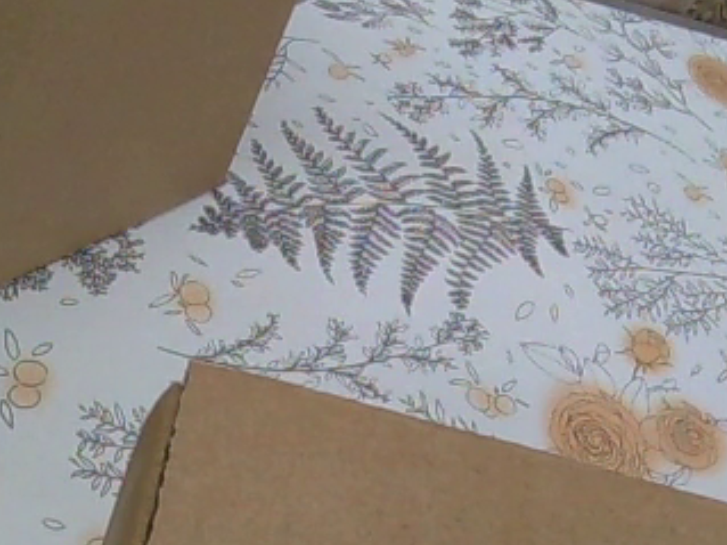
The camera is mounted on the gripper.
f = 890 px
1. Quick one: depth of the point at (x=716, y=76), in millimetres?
Depth: 510 mm.
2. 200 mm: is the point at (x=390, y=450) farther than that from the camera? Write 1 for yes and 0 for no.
0
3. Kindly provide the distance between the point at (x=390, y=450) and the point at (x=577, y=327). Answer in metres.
Best guess: 0.268 m.
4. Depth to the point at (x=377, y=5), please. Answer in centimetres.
The camera is 43.4 cm from the point at (x=377, y=5).
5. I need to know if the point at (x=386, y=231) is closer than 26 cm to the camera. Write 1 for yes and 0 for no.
0
